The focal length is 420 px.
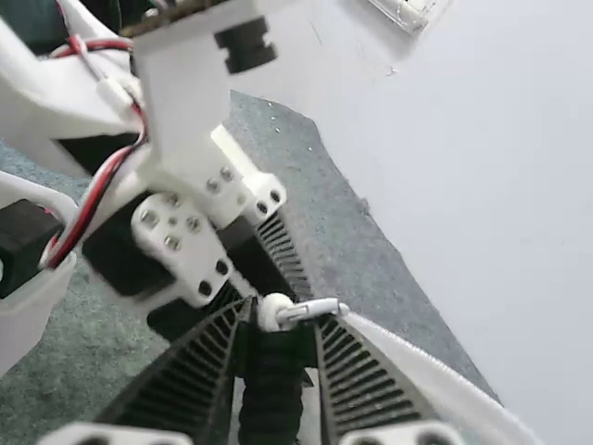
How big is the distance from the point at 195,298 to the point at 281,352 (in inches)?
1.26

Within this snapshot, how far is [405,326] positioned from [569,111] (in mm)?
320

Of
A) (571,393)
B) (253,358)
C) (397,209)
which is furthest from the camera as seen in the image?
(397,209)

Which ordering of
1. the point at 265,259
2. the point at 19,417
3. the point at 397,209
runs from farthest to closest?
1. the point at 397,209
2. the point at 19,417
3. the point at 265,259

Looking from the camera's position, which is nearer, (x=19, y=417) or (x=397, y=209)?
(x=19, y=417)

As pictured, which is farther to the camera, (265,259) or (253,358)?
(265,259)

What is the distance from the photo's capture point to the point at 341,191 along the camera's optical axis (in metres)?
0.646

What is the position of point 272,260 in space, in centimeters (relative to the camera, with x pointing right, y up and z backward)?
(-1.3, -1.6, -17.4)

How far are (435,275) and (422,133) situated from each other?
218 millimetres

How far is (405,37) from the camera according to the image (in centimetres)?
67.7

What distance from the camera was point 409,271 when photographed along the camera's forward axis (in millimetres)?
583

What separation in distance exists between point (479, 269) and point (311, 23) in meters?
0.592

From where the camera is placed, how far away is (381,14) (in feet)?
2.348

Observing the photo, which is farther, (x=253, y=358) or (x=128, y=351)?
(x=128, y=351)

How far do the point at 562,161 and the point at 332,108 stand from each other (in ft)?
1.352

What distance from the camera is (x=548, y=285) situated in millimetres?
487

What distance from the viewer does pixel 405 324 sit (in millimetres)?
491

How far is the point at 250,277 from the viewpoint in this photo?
18.3 cm

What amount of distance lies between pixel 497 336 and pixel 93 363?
1.488 feet

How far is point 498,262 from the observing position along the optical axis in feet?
1.759

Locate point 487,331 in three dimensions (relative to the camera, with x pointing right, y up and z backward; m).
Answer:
(0.232, -0.137, -0.531)

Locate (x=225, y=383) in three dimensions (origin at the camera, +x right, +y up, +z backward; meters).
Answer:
(-0.018, -0.037, -0.096)

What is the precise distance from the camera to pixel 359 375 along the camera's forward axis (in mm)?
91
